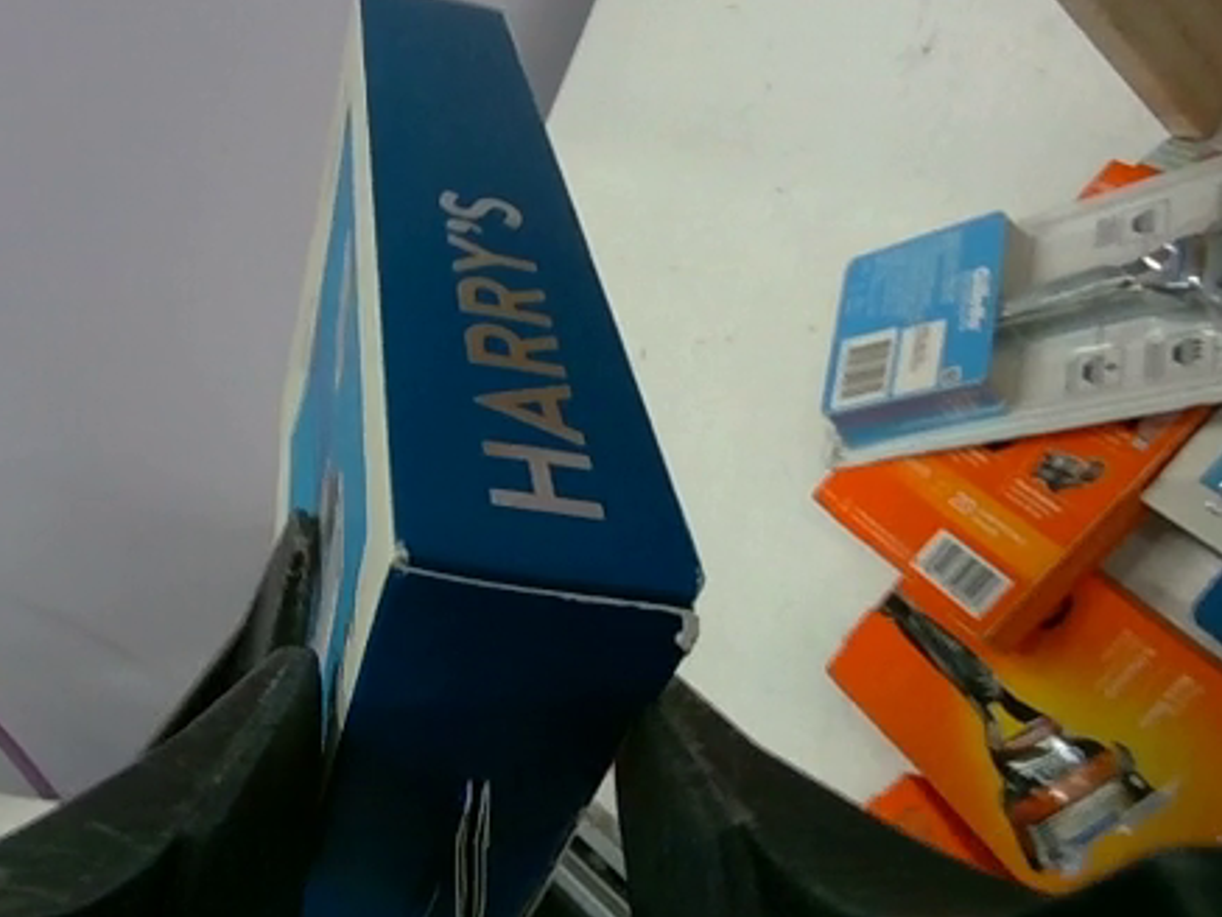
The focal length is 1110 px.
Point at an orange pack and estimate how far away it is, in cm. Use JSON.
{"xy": [1089, 747], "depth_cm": 38.2}
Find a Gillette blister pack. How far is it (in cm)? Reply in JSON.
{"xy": [1209, 283], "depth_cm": 35.7}
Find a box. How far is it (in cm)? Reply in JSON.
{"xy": [513, 577], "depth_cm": 10.3}
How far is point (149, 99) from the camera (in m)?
0.67
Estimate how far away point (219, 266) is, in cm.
72.5
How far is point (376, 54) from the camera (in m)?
0.21
